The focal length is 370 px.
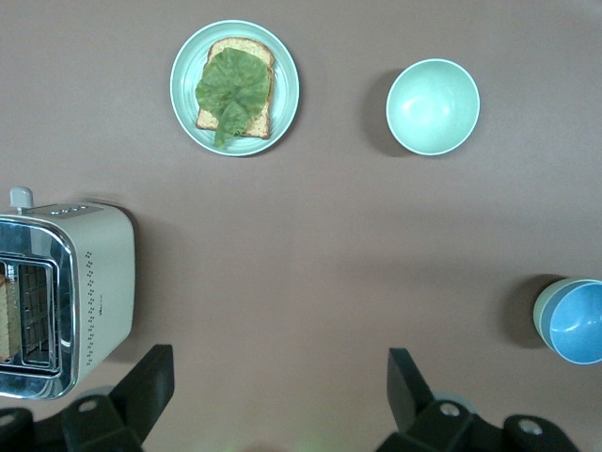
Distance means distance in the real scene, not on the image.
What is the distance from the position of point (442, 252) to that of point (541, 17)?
1.276 feet

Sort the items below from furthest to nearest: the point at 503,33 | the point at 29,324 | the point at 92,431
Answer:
the point at 503,33, the point at 29,324, the point at 92,431

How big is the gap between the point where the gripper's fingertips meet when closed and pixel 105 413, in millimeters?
78

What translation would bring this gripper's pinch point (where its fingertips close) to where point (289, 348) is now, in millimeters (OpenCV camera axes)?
(-16, 152, 493)

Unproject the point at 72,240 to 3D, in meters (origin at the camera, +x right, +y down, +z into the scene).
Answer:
(-0.293, 0.013, 0.458)

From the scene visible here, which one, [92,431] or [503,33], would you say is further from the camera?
[503,33]

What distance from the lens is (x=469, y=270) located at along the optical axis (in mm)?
622

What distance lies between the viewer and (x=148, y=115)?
592 mm

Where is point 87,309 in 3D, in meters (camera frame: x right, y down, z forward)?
(-0.295, 0.108, 0.494)

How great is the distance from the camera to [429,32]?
558 millimetres

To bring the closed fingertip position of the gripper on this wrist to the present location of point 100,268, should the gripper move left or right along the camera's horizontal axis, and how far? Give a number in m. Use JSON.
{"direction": "left", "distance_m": 0.279}

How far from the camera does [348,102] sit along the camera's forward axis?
1.902 ft

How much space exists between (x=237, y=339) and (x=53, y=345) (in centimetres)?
28.0

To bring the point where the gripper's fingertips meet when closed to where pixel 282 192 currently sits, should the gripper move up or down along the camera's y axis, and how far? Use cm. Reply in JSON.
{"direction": "up", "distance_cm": 12.5}

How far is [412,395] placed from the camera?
0.12 meters

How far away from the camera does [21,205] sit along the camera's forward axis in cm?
47.9

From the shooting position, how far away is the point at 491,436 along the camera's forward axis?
10.0 centimetres

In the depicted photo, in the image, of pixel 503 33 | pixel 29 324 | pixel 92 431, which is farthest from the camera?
pixel 503 33

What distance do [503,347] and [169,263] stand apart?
0.61 m

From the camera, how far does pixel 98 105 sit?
0.59 metres

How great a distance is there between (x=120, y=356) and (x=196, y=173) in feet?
1.21

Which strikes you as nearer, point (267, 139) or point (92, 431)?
point (92, 431)

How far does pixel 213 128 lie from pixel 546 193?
0.55 m

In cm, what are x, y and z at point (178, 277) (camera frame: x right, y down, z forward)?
(-22.1, 8.3, 64.0)

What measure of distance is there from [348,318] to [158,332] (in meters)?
0.34

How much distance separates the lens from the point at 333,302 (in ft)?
2.10
